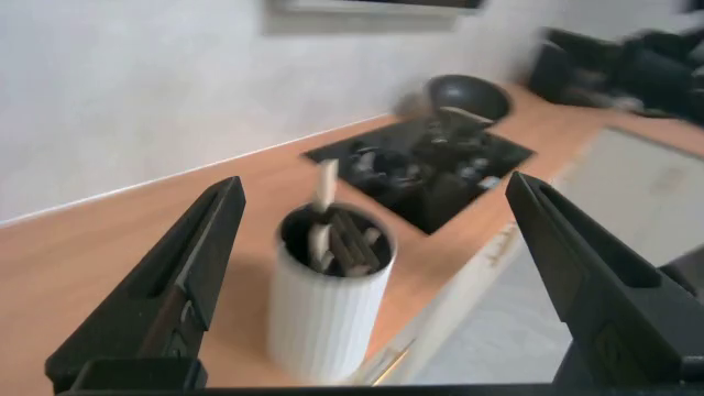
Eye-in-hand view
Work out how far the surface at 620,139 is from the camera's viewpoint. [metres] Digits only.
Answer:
1.582
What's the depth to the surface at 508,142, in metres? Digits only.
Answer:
1.205
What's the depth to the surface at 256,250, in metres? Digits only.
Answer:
0.632
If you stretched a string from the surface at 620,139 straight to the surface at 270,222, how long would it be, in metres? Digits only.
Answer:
1.671
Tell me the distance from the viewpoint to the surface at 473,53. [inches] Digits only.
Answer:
59.0
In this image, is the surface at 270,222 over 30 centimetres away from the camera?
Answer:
Yes
